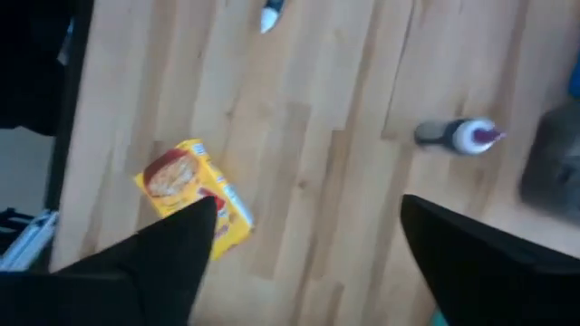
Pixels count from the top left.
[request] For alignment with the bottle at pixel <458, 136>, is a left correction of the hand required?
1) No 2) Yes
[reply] 1
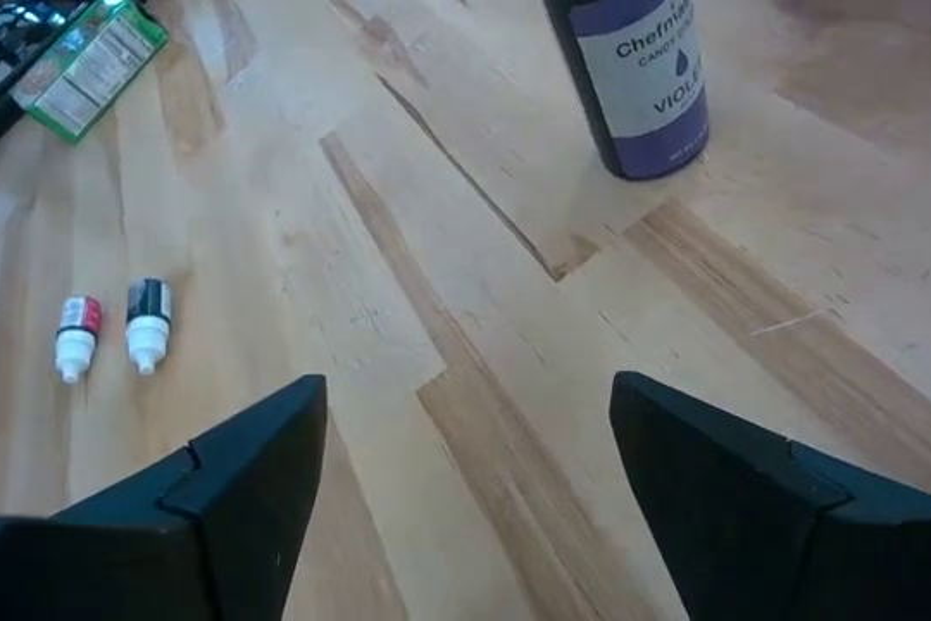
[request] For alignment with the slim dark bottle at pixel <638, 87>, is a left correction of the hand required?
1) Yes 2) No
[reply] 2
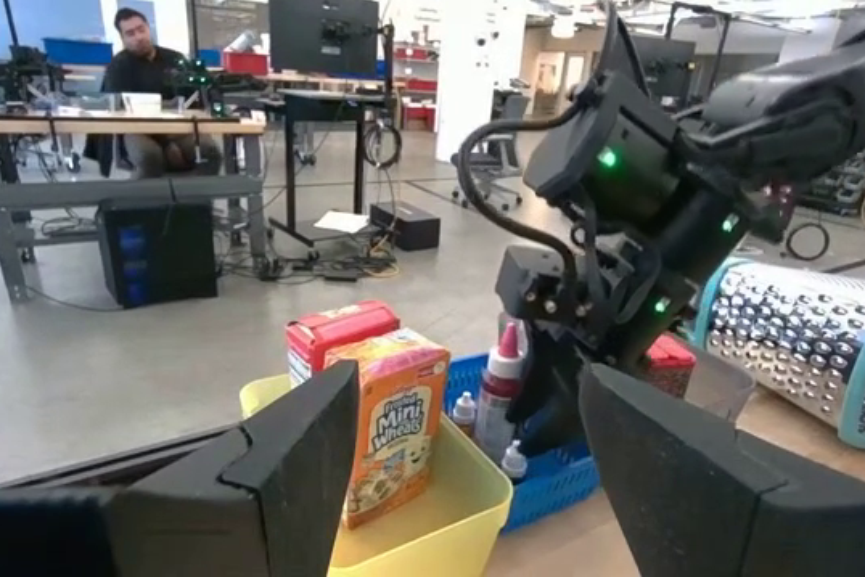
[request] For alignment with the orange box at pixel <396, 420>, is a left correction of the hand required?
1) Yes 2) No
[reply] 1
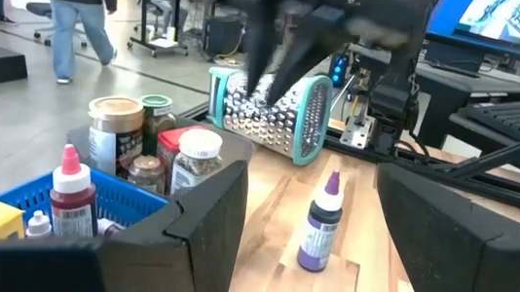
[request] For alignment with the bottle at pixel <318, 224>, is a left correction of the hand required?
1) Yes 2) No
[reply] 2
